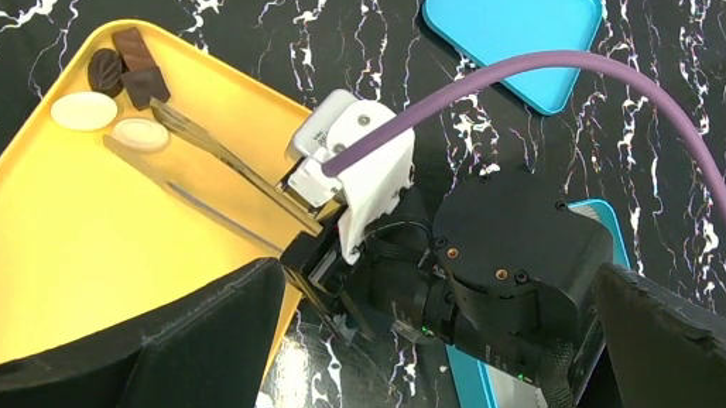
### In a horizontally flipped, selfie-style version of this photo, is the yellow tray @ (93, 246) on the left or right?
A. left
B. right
B

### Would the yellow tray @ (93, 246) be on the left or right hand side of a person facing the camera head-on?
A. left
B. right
B

